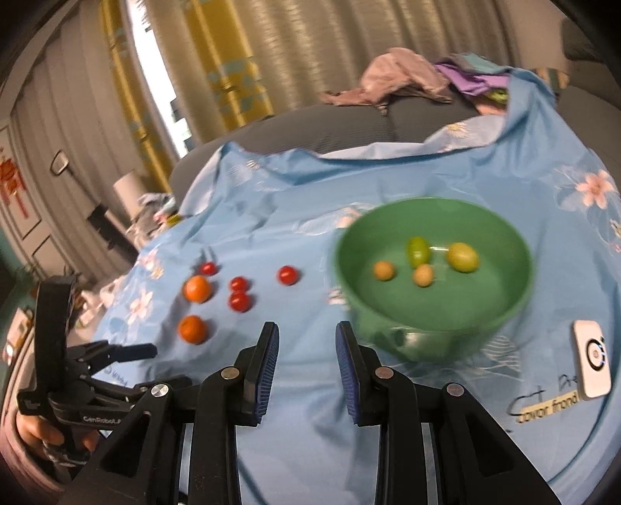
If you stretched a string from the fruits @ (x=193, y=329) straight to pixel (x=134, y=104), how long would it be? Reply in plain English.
About 131.9 centimeters apart.

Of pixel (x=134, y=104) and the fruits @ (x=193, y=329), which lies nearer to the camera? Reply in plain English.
The fruits @ (x=193, y=329), I think.

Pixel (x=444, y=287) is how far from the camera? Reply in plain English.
Looks like 25.3 centimeters.

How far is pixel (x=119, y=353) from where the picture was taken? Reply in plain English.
I'd say 18.4 centimeters.

